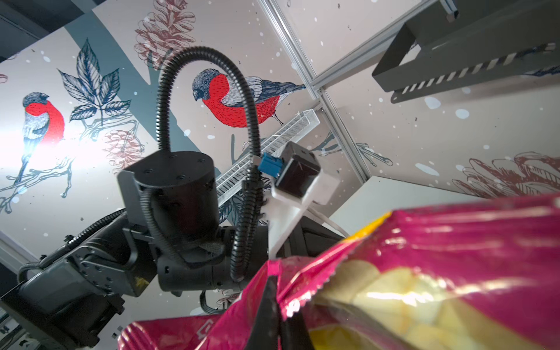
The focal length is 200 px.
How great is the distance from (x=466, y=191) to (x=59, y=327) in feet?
2.750

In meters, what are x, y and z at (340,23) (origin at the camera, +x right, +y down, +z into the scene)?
(0.160, -0.365, 0.517)

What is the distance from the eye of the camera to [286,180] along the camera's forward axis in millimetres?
151

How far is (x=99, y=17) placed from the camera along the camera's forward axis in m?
0.563

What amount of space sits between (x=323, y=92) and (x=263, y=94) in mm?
226

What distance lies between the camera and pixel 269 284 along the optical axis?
3.34 inches

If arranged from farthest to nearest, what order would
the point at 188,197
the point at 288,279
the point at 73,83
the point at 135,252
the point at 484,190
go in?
the point at 73,83, the point at 484,190, the point at 135,252, the point at 188,197, the point at 288,279

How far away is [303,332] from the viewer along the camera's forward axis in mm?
62

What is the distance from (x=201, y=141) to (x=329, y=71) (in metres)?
0.463

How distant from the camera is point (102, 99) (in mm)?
587

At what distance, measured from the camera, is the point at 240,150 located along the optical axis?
2.345 ft

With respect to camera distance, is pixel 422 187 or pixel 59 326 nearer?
pixel 59 326

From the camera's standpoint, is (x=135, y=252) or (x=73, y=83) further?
(x=73, y=83)

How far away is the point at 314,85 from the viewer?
70.5 centimetres

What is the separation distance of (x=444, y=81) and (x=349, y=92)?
396 mm

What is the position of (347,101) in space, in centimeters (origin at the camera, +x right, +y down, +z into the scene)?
(23.6, -22.8, 68.2)

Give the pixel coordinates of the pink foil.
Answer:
[454,257]

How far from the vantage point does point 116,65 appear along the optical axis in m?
0.588
